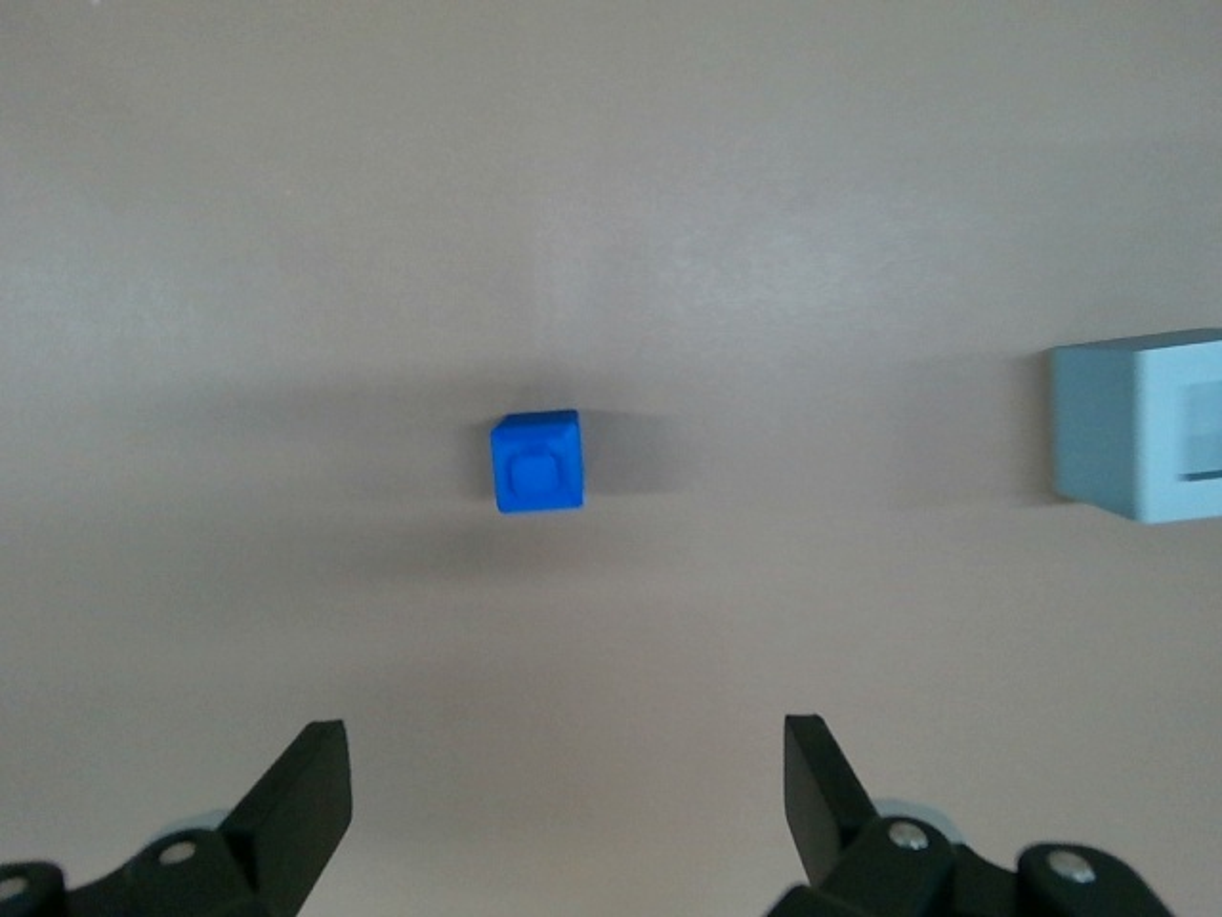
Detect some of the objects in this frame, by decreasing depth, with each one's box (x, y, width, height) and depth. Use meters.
1. blue cube: [491, 411, 93, 103], 0.377 m
2. blue cube: [1052, 329, 170, 194], 0.370 m

